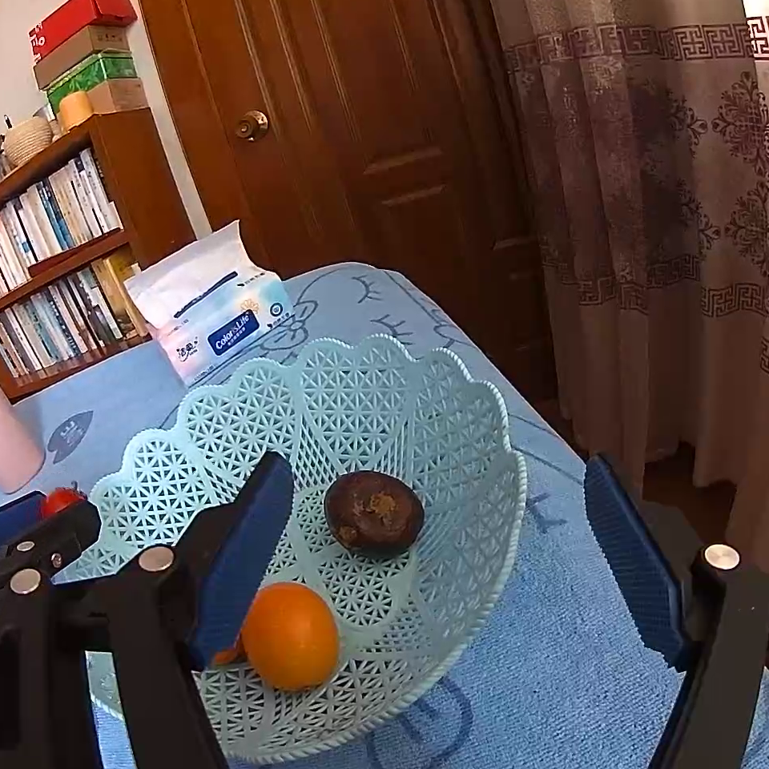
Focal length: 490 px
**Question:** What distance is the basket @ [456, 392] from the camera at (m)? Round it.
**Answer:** 0.22

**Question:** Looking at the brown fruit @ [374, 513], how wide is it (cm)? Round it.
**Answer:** 4

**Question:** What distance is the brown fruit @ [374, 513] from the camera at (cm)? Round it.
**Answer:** 19

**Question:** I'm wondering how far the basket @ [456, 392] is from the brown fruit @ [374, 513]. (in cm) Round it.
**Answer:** 6

